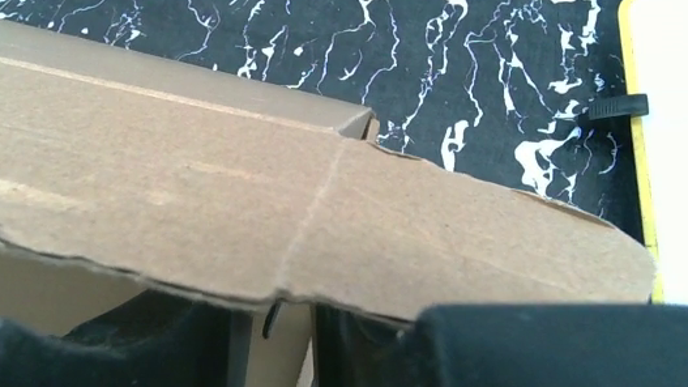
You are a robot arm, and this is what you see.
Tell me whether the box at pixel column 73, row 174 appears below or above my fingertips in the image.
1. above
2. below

1

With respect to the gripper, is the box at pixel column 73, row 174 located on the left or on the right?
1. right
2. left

2

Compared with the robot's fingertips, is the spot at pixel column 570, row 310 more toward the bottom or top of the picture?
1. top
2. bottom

2

